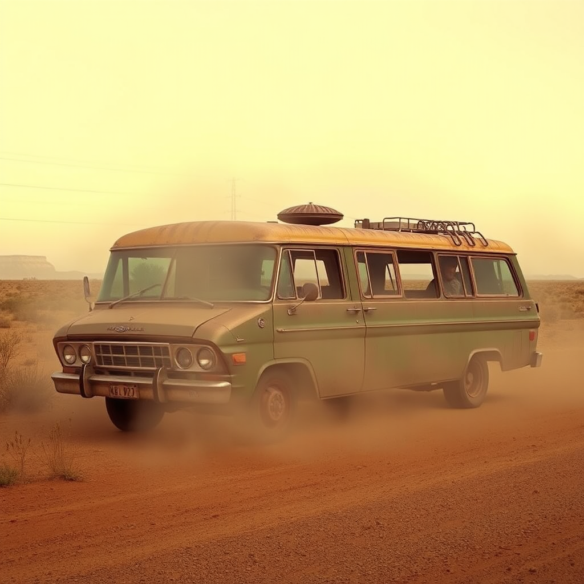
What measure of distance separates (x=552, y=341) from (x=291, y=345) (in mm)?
21012

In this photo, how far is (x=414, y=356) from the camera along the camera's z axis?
476 inches

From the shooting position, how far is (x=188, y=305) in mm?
10023

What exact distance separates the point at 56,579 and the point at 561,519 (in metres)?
3.66

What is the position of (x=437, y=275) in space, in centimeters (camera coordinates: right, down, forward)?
(204, -23, 1291)

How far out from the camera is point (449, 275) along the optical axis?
43.2ft

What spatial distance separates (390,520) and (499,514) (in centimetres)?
86

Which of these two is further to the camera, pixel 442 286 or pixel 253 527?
pixel 442 286

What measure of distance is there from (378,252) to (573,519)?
5.55 meters

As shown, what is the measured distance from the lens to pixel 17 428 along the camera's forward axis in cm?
1147

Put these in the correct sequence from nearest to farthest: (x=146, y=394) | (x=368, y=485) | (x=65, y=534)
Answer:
1. (x=65, y=534)
2. (x=368, y=485)
3. (x=146, y=394)

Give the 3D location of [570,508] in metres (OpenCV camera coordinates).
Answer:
(2.17, 1.69, 7.16)

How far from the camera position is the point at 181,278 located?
10.4 m

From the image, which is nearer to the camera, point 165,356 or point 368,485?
point 368,485

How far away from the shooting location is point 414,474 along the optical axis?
27.9 feet

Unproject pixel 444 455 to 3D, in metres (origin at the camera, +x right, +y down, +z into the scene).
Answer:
(1.57, 1.69, 9.46)

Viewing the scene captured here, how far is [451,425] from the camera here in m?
11.8

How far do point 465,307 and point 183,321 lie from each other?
518cm

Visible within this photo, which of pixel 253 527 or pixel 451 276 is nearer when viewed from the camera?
pixel 253 527

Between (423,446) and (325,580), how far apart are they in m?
4.81

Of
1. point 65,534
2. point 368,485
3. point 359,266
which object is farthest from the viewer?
point 359,266

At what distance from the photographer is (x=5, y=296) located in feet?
189

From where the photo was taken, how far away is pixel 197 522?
677 centimetres
